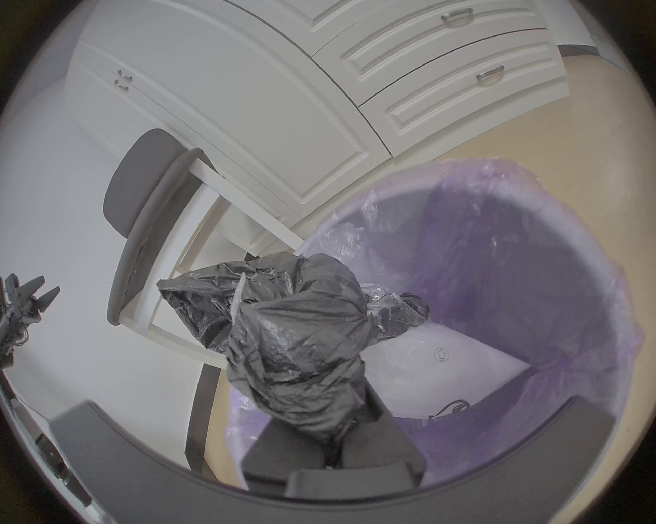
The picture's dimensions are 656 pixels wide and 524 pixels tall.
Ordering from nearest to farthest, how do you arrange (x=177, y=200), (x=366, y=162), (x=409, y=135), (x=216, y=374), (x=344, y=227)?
(x=344, y=227) < (x=177, y=200) < (x=409, y=135) < (x=366, y=162) < (x=216, y=374)

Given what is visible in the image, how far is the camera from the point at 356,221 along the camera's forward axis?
0.144 metres

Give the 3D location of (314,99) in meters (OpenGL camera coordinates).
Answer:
(-0.035, 0.435, -0.369)

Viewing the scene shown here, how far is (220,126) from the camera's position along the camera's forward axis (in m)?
0.420

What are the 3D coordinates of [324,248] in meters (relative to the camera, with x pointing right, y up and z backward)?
(-0.002, 0.013, -0.162)

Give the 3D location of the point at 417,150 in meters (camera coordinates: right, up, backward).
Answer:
(0.277, 0.345, -0.456)

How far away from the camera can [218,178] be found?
0.248 meters

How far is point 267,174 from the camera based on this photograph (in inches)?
22.02

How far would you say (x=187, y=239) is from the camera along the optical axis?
252 millimetres

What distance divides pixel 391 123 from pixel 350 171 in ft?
0.630

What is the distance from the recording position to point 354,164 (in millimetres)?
514

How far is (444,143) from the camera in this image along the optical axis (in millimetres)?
418

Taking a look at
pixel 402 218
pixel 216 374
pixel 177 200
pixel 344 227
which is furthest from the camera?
pixel 216 374

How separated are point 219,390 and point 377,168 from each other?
114.0 centimetres

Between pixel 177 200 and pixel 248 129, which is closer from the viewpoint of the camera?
pixel 177 200

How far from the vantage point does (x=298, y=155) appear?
50.4cm

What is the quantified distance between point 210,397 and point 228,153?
1.052 meters

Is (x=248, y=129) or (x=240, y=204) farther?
(x=248, y=129)

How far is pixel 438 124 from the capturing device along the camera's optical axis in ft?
1.219

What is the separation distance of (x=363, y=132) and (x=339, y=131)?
6.9 centimetres

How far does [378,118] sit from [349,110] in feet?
0.268

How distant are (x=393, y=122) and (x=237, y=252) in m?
1.059

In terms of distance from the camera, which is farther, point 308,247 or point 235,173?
point 235,173
